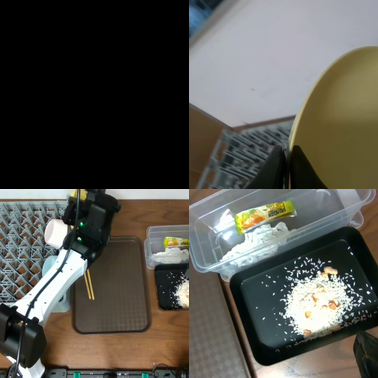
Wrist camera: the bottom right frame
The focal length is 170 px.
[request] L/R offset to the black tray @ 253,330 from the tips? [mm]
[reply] 31 to the left
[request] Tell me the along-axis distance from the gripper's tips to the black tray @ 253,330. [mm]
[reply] 210
